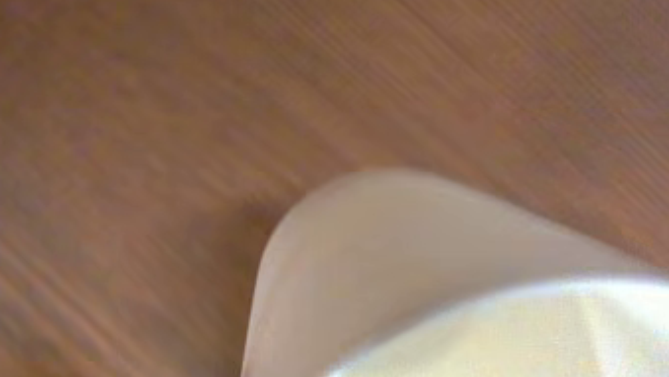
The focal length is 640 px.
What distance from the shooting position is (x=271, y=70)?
249 millimetres

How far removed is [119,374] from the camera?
25.5 cm

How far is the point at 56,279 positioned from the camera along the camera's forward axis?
245 mm

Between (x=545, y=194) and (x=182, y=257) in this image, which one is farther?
(x=545, y=194)

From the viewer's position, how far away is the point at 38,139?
0.236m

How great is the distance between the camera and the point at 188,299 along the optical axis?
256mm

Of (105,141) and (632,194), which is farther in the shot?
(632,194)

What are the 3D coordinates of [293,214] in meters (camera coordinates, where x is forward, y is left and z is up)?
(0.254, 0.017, -0.010)

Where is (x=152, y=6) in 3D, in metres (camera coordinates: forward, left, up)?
(0.238, 0.069, 0.069)

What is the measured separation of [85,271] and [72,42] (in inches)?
3.54

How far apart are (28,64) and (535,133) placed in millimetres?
201

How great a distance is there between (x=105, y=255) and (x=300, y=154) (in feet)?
0.289

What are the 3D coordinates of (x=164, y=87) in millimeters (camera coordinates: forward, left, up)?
(243, 66, 39)

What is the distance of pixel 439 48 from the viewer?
0.260m

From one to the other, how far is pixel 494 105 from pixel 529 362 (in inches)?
5.89

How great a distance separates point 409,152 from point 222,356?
0.113 metres

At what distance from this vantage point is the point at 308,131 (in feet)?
0.837

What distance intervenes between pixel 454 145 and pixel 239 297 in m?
0.106

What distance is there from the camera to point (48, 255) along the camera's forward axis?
0.797 ft

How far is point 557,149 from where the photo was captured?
0.274m

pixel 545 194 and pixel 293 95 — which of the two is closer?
pixel 293 95
